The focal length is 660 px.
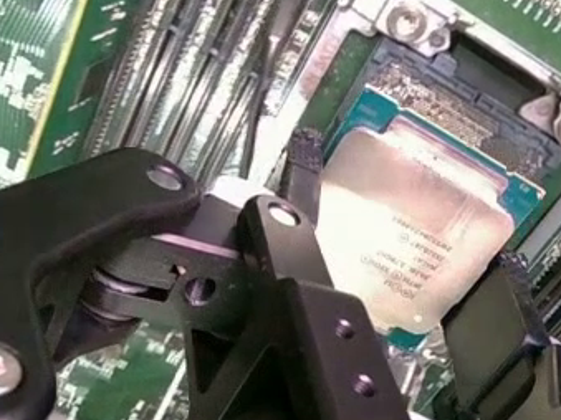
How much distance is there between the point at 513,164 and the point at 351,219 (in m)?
0.045

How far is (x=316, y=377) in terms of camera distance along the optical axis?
74 millimetres

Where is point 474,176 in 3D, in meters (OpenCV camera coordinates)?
(0.042, -0.007, 0.140)

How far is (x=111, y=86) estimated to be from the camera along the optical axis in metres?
0.162

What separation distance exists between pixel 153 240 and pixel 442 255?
6.9cm

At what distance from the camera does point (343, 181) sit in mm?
138

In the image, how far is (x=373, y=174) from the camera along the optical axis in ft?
0.449

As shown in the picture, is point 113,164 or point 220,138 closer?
point 113,164

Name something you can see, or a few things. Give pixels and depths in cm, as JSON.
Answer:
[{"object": "cpu", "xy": [419, 235], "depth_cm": 14.1}, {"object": "socket", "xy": [401, 20], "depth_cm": 14.5}]

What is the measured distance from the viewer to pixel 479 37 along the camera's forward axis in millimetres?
144

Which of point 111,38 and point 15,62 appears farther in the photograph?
point 15,62

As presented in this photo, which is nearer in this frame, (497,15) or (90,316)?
(90,316)

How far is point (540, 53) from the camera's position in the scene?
0.147m

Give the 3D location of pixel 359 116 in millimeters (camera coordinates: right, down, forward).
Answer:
(17, -19, 139)

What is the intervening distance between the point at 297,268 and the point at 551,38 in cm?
8.9

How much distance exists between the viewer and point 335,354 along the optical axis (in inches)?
3.08

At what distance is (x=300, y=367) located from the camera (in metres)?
0.077

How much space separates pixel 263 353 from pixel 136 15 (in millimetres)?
95
